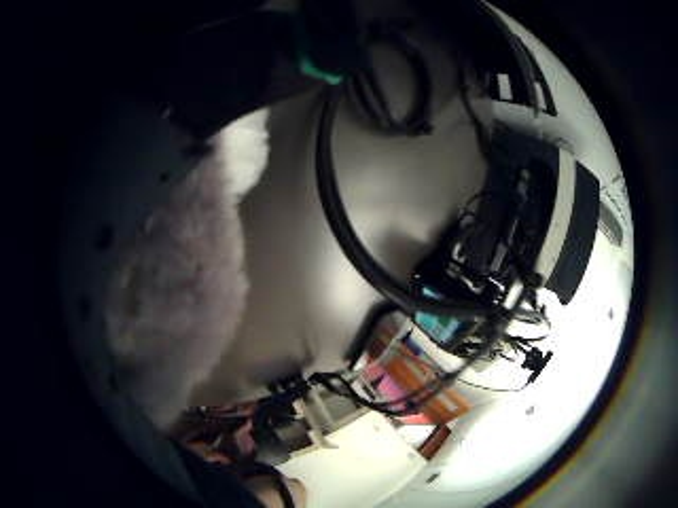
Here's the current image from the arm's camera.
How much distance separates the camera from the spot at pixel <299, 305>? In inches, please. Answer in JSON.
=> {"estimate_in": 4.0}
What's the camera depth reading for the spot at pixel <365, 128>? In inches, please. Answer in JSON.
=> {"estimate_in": 2.9}
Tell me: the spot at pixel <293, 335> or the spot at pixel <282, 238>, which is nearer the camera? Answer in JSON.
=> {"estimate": "spot at pixel <282, 238>"}
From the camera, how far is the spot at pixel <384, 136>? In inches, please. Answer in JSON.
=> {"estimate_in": 3.2}
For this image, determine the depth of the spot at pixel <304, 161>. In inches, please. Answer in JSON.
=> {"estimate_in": 2.5}
